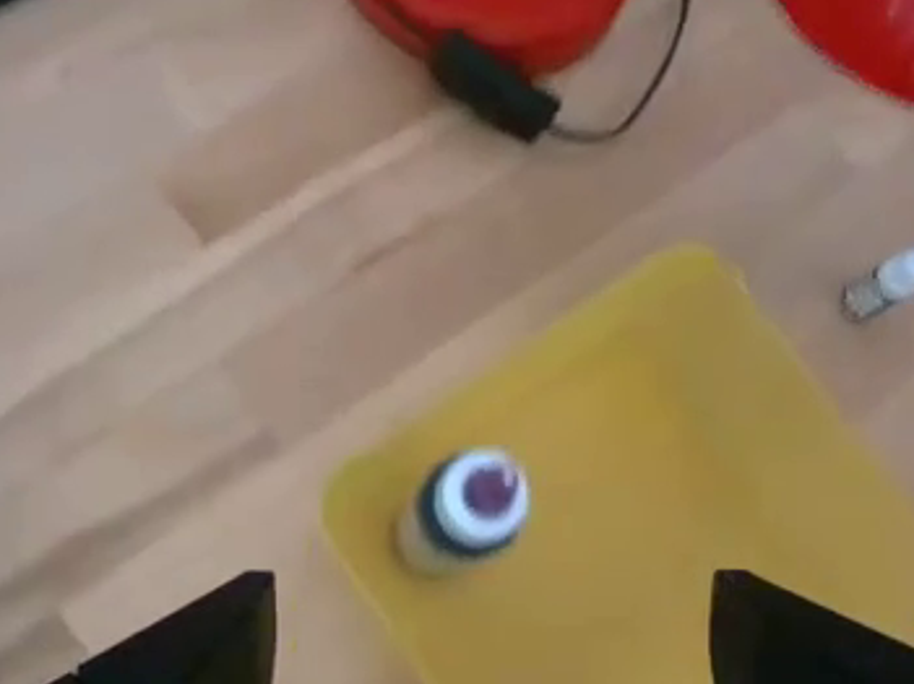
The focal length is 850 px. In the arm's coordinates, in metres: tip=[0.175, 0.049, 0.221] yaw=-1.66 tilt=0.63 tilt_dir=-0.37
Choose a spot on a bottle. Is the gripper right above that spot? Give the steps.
Bottle: at (459, 503)
Spot straight below the gripper: (300, 657)
Gap right in the picture ≈ 0.038 m
Gap up in the picture ≈ 0.043 m
Picture right, in the arm's axes = (cos(yaw), sin(yaw)) = (cos(-1.66), sin(-1.66)) = (-0.089, -0.996)
Picture up, in the arm's axes = (-sin(yaw), cos(yaw)) = (0.996, -0.089)
Move = gap right × picture right + gap up × picture up = 0.038 × (-0.089, -0.996) + 0.043 × (0.996, -0.089) = (0.039, -0.042) m
Target = tip + move = (0.175, 0.049) + (0.039, -0.042) = (0.214, 0.007) m
Length of the move = √(0.039² + (-0.042)²) = 0.057 m
Lined up (within 0.02 m)? 0.057 ≥ 0.02, so no
